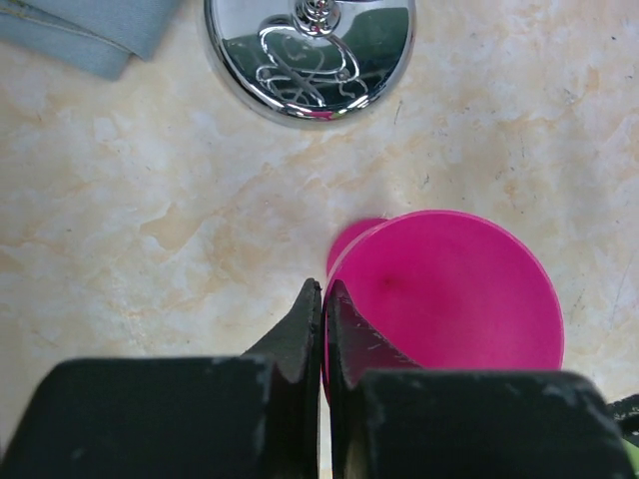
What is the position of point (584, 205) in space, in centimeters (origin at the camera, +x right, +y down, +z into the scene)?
(21.6, -2.9, 32.1)

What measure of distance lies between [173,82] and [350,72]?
0.400 feet

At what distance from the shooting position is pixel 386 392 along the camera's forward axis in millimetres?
32

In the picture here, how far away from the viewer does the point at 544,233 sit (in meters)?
0.318

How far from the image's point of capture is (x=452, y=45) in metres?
0.294

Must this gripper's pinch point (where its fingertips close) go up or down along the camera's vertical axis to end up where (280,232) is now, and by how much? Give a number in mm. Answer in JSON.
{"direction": "up", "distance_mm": 25}

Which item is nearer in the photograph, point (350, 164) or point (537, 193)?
point (350, 164)

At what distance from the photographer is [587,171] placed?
1.048ft

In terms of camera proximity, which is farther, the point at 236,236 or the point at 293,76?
the point at 236,236

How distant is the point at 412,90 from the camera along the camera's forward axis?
292mm

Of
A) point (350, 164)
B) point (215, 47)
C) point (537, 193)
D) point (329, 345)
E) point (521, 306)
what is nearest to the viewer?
point (329, 345)

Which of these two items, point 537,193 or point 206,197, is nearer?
point 206,197

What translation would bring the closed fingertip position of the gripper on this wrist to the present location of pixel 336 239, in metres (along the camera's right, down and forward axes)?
(0.008, -0.019, 0.143)

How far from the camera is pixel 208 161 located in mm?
273

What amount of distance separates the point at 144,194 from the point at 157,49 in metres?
0.098

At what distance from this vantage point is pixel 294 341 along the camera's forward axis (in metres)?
0.088

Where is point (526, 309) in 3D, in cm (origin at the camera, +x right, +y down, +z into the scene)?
(7.8, 2.7, 14.9)

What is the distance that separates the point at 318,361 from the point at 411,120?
25.4 cm

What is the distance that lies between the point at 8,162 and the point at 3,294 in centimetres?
8.9

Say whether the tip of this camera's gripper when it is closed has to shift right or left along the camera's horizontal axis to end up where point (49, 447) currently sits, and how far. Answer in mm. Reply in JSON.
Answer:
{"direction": "left", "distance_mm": 22}

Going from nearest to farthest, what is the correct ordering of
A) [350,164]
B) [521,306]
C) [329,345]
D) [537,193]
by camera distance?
[329,345], [521,306], [350,164], [537,193]

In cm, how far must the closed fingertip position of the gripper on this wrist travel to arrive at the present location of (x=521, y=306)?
7.6

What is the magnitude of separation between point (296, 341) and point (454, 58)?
0.282 metres

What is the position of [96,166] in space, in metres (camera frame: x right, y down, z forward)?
(-0.155, -0.050, 0.262)

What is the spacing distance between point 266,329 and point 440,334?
149mm

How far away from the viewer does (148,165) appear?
26.7 centimetres

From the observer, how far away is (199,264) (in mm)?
278
